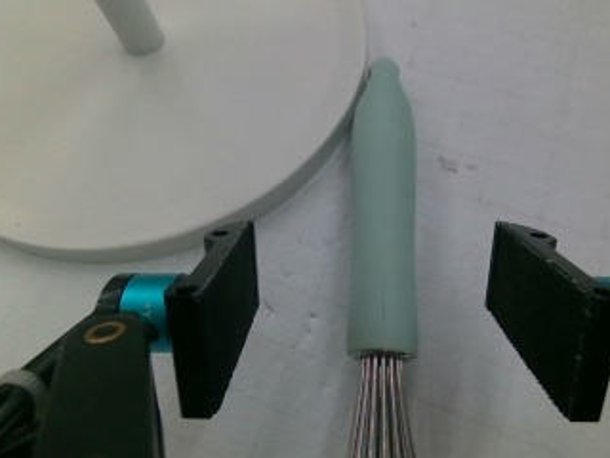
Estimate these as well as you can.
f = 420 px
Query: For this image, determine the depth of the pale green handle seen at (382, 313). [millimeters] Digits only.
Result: 123
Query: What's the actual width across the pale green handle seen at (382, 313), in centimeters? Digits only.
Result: 2.2
